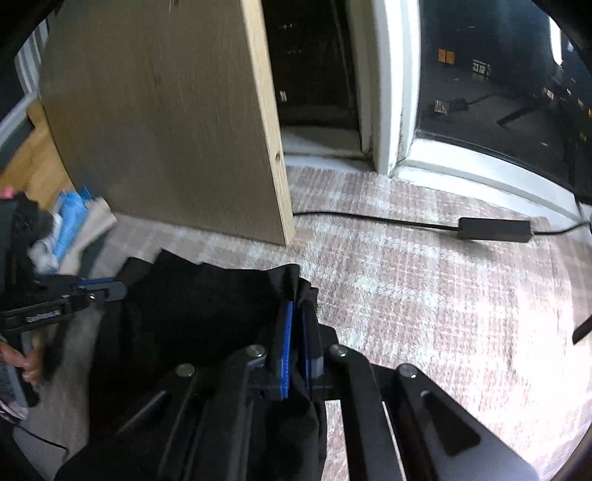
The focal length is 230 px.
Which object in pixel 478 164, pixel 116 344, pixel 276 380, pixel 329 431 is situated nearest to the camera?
pixel 276 380

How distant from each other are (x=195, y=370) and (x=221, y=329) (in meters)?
0.089

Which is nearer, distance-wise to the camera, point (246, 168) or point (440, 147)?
point (246, 168)

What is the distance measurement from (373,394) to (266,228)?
0.555ft

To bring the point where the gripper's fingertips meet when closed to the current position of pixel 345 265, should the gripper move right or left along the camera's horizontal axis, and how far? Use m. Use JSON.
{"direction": "right", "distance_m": 0.044}

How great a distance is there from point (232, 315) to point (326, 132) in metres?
0.260

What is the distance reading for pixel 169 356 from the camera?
147 millimetres

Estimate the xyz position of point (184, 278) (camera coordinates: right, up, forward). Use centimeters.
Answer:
(-9.4, -2.7, 18.1)

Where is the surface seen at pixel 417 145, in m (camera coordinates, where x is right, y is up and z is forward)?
(0.161, 0.132, 0.241)

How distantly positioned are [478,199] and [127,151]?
0.431 metres

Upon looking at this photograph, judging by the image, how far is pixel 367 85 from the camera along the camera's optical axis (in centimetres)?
16.6

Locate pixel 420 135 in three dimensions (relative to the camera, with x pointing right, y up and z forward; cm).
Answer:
(17.4, 15.3, 24.8)

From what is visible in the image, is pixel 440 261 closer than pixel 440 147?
Yes

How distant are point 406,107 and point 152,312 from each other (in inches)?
12.00

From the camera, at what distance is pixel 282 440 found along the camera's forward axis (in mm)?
103

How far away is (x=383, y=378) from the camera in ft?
0.214

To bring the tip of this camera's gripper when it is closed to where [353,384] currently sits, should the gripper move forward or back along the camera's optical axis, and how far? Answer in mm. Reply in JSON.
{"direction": "back", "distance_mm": 72}

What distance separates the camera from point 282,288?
157 mm

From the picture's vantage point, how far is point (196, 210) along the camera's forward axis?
0.813 feet

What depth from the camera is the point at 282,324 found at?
3.74 inches

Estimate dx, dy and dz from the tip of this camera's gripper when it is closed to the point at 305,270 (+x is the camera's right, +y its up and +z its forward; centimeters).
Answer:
(0.9, 1.6, 6.8)

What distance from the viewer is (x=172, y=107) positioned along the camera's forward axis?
6.01 inches

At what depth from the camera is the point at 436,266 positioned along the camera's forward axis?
0.565 feet

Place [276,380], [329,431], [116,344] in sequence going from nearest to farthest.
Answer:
1. [276,380]
2. [329,431]
3. [116,344]

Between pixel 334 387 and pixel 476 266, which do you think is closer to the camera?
pixel 334 387

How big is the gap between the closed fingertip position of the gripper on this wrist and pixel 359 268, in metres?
0.083

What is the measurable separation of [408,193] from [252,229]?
168mm
